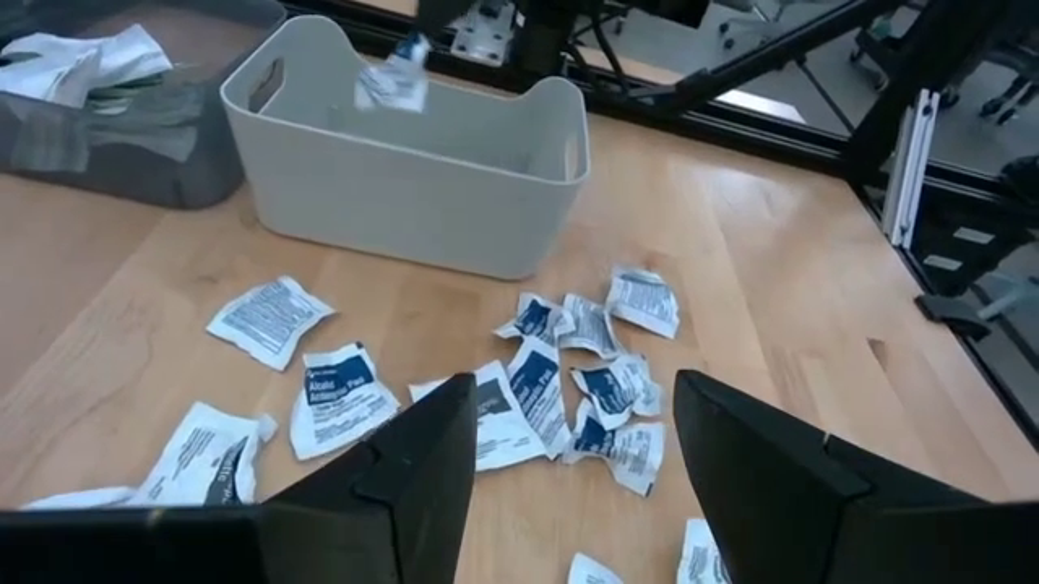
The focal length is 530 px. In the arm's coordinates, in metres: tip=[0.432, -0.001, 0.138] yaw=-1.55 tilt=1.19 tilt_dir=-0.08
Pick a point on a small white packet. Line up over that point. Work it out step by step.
Small white packet: at (640, 299)
Where the gripper would land: below the picture
Error right in the picture ≈ 0.096 m
Error up in the picture ≈ 0.177 m
Picture right, in the arm's axes = (cos(yaw), sin(yaw)) = (cos(-1.55), sin(-1.55)) = (0.021, -1.000)
Picture up, in the arm's axes = (-sin(yaw), cos(yaw)) = (1.000, 0.021)
Move = error right · picture right + error up · picture up = 0.096 · (0.021, -1.000) + 0.177 · (1.000, 0.021) = (0.179, -0.092) m
Target = tip + move = (0.432, -0.001) + (0.179, -0.092) = (0.611, -0.093) m
Length of the move = √(0.179² + (-0.092)²) = 0.201 m
Already lined up (within 0.02 m)? 0.201 ≥ 0.02, so no
